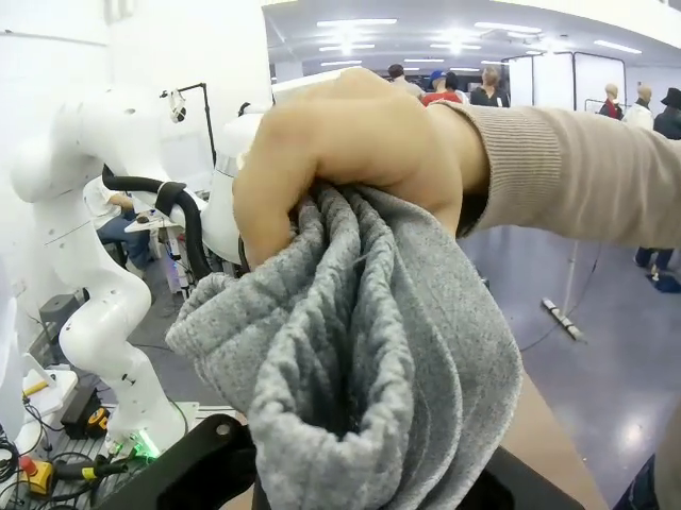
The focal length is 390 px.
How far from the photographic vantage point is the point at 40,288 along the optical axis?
2.331m

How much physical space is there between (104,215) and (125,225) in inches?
10.58

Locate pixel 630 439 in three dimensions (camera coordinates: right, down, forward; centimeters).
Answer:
(135.0, 80.8, 130.2)

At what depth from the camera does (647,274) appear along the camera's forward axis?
2577 mm

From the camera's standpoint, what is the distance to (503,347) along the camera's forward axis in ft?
0.294

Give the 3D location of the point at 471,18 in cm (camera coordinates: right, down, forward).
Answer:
(168.0, -317.6, 404.0)

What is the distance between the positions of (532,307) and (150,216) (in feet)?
8.558

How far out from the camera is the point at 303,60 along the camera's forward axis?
17.677ft

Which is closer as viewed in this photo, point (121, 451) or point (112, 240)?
point (121, 451)

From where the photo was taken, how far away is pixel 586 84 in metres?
4.118

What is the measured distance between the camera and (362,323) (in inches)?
3.43

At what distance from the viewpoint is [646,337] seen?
1.903m

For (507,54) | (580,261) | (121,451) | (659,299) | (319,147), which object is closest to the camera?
(319,147)

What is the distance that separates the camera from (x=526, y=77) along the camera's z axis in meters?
4.992

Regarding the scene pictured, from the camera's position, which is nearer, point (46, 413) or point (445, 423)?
point (445, 423)

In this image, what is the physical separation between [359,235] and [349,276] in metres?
0.018

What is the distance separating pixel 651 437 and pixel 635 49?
5.282m

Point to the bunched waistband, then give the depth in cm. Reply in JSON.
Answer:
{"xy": [362, 351], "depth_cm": 8.5}
